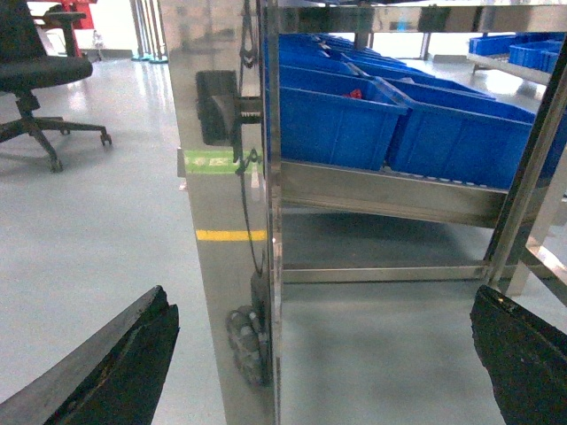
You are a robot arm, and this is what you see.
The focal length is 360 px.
> From the camera, how far is the surface at <85, 374> (cm)? Digits only.
6.7
> Estimate depth: the surface at <503, 341>. [cm] Digits only.
8.7
> how far is the surface at <524, 357> from the surface at <85, 374> in real life
[cm] Digits only.
9.3
> Estimate the distance from the camera to the surface at <483, 336>. [cm] Digits only.
9.4
> Along the camera's depth axis, how much farther is the surface at <455, 118> than the surface at <524, 357> (cm)? Digits only.
73.8
> Which is nearest the camera out of the surface at <363, 79> and the surface at <501, 321>?
surface at <501, 321>
> The surface at <501, 321> to the surface at <503, 341>, how far (cm)? Digits only.
0.5
